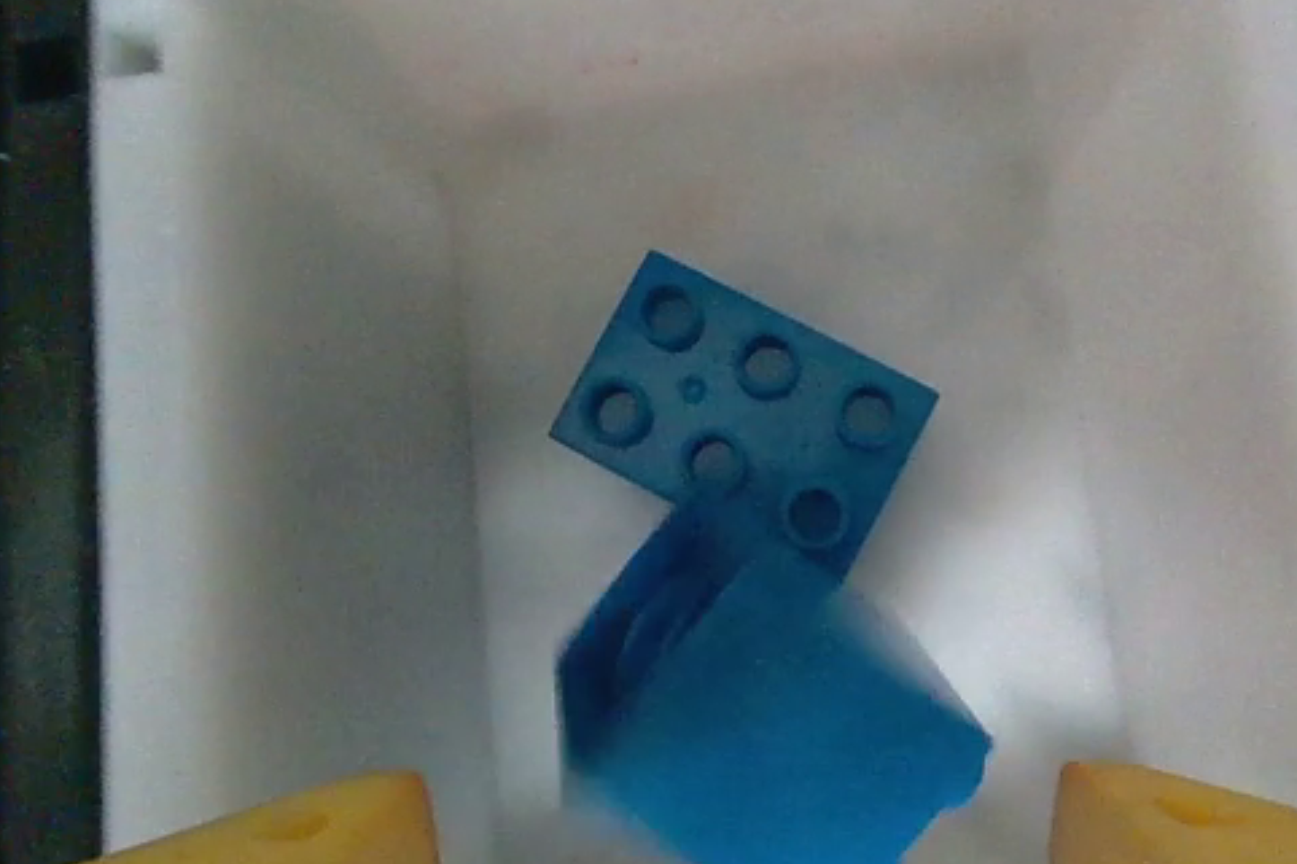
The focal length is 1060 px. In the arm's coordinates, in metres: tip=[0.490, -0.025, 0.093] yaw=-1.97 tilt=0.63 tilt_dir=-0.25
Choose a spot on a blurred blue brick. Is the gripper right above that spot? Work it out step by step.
Blurred blue brick: pixel (762, 773)
Where the gripper would land: (769, 775)
Offset right in the image ≈ -0.001 m
Offset up in the image ≈ 0.000 m
Image right, in the arm's axes = (cos(yaw), sin(yaw)) = (cos(-1.97), sin(-1.97)) = (-0.389, -0.921)
Image up, in the arm's axes = (-sin(yaw), cos(yaw)) = (0.921, -0.389)
Move = offset right · image right + offset up · image up = -0.001 · (-0.389, -0.921) + 0.000 · (0.921, -0.389) = (0.000, 0.001) m
Target = tip + move = (0.490, -0.025) + (0.000, 0.001) = (0.490, -0.024) m
Distance to move = √(0.000² + 0.001²) = 0.001 m
Lined up (within 0.02 m)? 0.001 < 0.02, so yes
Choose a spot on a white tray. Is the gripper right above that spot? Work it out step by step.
White tray: pixel (267, 448)
Where the gripper would land: (769, 775)
Offset right in the image ≈ -0.052 m
Offset up in the image ≈ 0.036 m
Image right, in the arm's axes = (cos(yaw), sin(yaw)) = (cos(-1.97), sin(-1.97)) = (-0.389, -0.921)
Image up, in the arm's axes = (-sin(yaw), cos(yaw)) = (0.921, -0.389)
Move = offset right · image right + offset up · image up = -0.052 · (-0.389, -0.921) + 0.036 · (0.921, -0.389) = (0.053, 0.034) m
Target = tip + move = (0.490, -0.025) + (0.053, 0.034) = (0.543, 0.009) m
Distance to move = √(0.053² + 0.034²) = 0.063 m
Lined up (within 0.02 m)? 0.063 ≥ 0.02, so no
